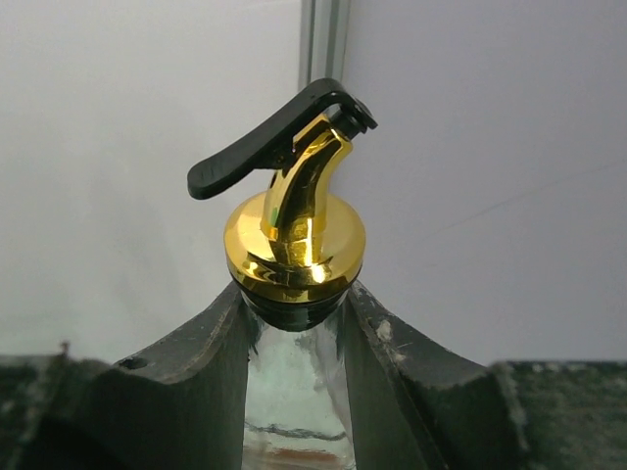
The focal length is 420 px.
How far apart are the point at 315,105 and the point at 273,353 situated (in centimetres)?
8.0

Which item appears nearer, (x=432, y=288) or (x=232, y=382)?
(x=232, y=382)

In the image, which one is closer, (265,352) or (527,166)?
(265,352)

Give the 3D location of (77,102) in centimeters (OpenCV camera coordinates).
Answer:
(-19.1, -10.7, 33.2)

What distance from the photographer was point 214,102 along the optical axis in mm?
399

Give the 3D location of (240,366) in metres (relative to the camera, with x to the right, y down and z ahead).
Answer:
(-0.019, 0.033, 0.105)

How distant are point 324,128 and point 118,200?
1.246ft

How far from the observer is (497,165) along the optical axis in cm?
29.8

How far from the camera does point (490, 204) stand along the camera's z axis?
1.029 ft

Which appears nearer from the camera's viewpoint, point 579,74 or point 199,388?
point 199,388

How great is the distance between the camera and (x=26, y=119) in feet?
1.050

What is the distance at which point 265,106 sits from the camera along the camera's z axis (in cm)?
43.2

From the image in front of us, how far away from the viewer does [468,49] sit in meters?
0.287

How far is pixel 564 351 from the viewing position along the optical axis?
299 millimetres

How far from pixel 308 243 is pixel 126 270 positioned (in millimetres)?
427

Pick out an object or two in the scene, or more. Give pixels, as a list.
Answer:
- bottle (297, 411)

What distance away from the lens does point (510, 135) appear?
0.281 metres

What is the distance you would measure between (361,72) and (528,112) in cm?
17.1
